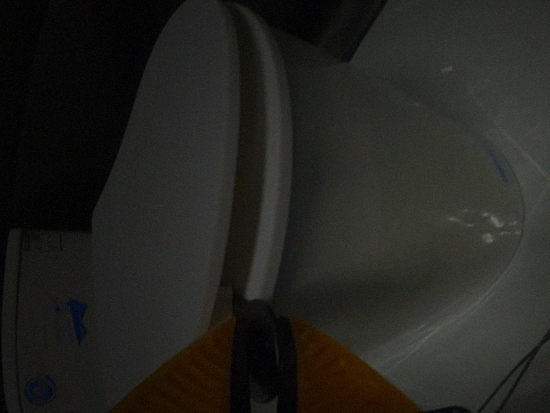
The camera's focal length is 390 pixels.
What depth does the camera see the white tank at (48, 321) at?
17.6 in
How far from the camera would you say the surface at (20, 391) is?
14.1 in
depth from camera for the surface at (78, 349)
17.3 in
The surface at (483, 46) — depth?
20.3 in
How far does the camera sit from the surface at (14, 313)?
16.9 in
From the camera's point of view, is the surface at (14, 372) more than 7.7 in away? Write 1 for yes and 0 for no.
1
